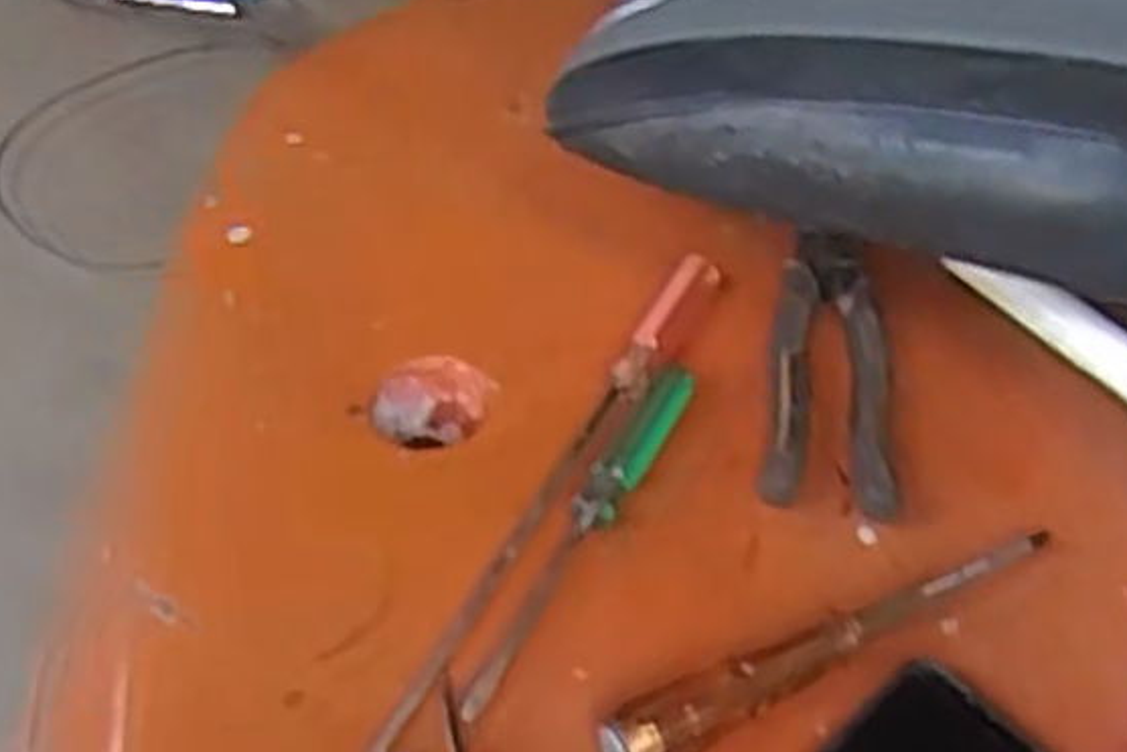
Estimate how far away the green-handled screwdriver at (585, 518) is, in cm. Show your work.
Edge pixels: (690, 371), (457, 708)
Actual span across the line of sight ≈ 16.5 cm
Span in the image = √((690 - 457)² + (708 - 371)²) = 410 px
Focal length ≈ 1560 px
Distance from the camera = focal length × actual span / span in the image = 1560 × 16.5 / 410 = 62.8 cm
